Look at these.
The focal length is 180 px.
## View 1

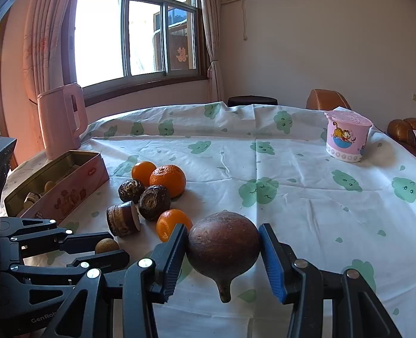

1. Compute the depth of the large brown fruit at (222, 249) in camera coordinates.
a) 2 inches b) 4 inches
b) 4 inches
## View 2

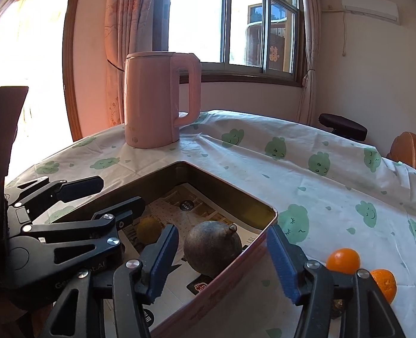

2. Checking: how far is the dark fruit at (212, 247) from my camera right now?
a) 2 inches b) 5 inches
b) 5 inches
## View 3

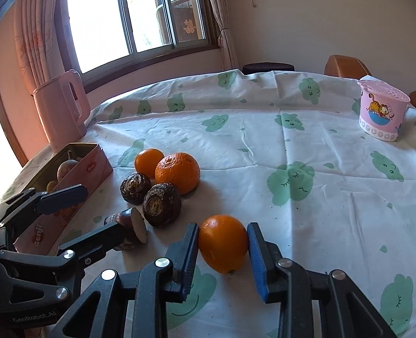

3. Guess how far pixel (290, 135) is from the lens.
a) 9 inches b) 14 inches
a) 9 inches
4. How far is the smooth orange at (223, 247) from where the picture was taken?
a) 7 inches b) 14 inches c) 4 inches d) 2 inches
c) 4 inches
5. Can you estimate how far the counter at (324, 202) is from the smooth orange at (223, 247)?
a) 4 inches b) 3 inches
a) 4 inches
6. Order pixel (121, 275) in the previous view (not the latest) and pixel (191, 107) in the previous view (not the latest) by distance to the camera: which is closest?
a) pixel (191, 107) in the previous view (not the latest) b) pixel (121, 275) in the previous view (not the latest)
b) pixel (121, 275) in the previous view (not the latest)
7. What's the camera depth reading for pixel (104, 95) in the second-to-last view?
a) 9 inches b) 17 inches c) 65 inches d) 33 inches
d) 33 inches
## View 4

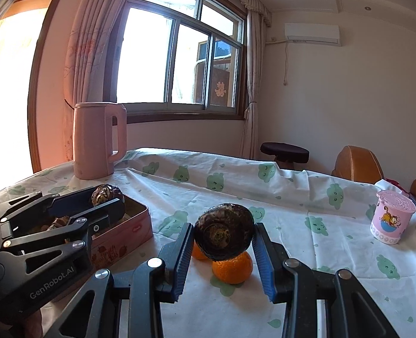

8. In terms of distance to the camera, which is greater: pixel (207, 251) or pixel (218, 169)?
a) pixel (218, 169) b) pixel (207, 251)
a) pixel (218, 169)
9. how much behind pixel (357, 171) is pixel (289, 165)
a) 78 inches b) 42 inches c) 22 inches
b) 42 inches
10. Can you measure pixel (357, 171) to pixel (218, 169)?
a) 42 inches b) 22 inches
a) 42 inches
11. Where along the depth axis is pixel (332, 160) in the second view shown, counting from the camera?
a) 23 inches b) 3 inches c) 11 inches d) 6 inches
c) 11 inches
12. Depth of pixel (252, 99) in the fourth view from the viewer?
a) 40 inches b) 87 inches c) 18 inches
b) 87 inches
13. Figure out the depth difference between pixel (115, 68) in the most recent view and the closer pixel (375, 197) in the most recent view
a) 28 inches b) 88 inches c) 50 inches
a) 28 inches
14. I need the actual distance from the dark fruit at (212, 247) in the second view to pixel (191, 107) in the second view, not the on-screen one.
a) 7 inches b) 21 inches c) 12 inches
c) 12 inches
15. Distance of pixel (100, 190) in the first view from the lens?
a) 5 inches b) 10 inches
b) 10 inches
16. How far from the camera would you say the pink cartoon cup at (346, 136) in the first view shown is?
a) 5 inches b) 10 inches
b) 10 inches
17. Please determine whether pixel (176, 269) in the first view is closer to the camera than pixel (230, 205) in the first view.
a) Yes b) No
a) Yes
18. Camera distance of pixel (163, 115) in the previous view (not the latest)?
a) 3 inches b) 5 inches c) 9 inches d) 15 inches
d) 15 inches
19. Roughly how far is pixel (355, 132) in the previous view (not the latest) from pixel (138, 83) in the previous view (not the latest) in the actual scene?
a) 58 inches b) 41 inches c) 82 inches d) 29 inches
a) 58 inches
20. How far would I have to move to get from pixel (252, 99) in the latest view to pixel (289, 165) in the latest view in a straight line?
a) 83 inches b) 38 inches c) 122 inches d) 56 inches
b) 38 inches
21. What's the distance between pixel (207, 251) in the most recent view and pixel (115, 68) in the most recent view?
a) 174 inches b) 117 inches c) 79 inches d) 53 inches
d) 53 inches
